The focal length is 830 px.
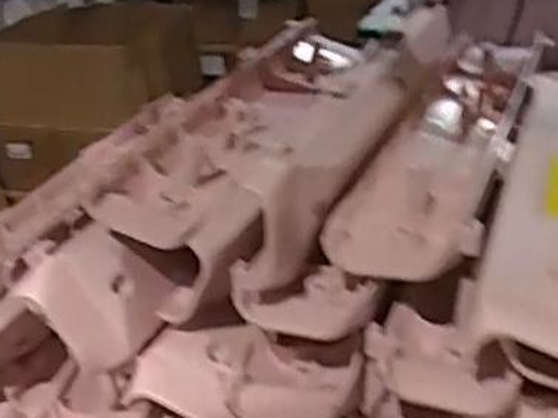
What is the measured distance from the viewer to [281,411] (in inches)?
12.32

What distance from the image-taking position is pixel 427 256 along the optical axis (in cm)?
31.4

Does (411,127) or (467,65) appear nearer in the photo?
(411,127)

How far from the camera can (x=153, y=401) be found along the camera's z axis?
0.33 meters

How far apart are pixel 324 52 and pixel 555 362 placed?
0.32 m

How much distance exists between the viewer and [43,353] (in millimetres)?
423

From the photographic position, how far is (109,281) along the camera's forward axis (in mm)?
338

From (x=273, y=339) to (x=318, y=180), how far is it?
0.08m

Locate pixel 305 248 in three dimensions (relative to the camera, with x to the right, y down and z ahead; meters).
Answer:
(0.011, 0.016, 0.335)

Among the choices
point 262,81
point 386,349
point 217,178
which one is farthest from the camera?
point 262,81

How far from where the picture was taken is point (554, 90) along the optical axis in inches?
17.77

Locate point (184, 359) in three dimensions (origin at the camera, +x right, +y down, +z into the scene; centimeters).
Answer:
(-3.9, 6.2, 34.2)

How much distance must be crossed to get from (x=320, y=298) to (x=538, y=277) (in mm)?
88

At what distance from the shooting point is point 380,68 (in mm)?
412

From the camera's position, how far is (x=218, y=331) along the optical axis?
13.85 inches

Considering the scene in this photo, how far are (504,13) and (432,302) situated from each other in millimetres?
1257

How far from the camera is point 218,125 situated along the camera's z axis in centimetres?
41.2

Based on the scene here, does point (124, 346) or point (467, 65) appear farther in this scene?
point (467, 65)

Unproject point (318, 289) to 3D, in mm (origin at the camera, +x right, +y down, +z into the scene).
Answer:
(16, 33, 338)

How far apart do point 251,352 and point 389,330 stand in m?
0.06

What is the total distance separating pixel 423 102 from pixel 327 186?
0.14 meters

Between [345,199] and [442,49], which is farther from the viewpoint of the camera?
[442,49]

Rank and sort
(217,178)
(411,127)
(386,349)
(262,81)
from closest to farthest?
1. (386,349)
2. (217,178)
3. (411,127)
4. (262,81)
